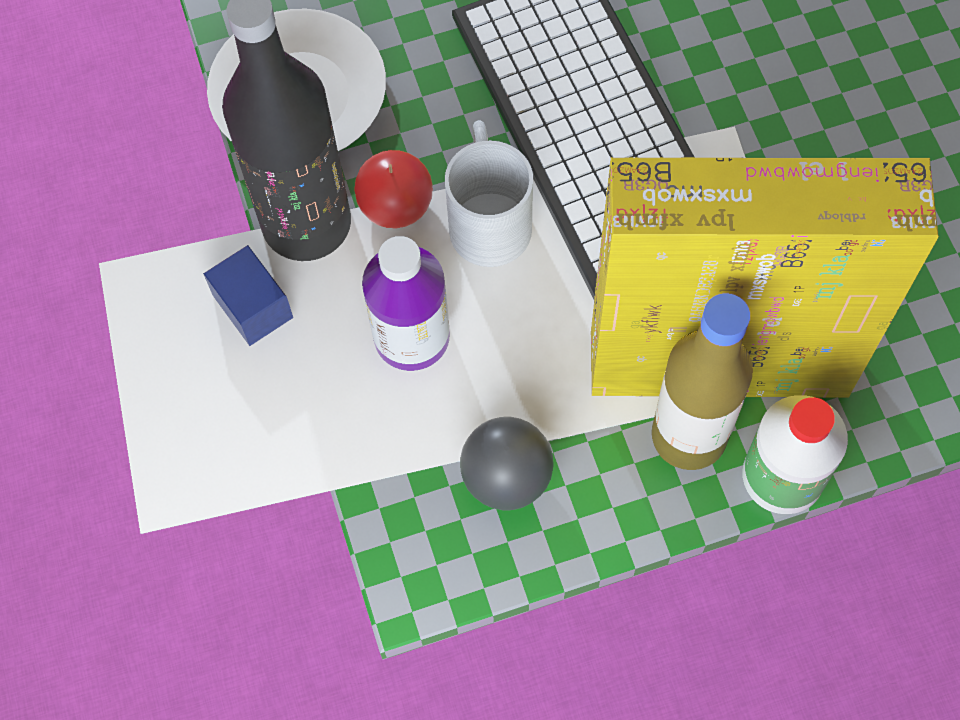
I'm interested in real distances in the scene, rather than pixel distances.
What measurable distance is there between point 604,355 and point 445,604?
0.734 feet

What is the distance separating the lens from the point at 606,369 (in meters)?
1.183

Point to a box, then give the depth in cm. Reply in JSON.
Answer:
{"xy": [762, 249], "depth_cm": 99.0}

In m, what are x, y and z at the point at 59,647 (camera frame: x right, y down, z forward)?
(-0.569, 0.389, 2.102)

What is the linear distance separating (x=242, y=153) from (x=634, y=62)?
37.9 cm

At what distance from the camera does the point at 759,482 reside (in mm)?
1167

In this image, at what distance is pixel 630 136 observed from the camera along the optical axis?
130.6 cm

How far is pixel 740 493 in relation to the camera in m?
1.205

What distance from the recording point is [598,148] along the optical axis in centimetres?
130.6

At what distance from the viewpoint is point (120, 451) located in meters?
2.207

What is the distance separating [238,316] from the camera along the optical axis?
1220mm

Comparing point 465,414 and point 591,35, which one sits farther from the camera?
point 591,35

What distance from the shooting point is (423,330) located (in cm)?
118.0

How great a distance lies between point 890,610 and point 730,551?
22.6 cm

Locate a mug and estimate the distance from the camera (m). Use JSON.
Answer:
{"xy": [489, 191], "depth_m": 1.299}

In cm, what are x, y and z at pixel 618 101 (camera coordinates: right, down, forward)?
(11.8, -21.9, 131.9)

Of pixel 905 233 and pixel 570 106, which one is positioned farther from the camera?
pixel 570 106

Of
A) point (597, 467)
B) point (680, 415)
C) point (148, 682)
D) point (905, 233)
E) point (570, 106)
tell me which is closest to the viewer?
point (905, 233)

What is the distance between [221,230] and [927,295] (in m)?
1.317
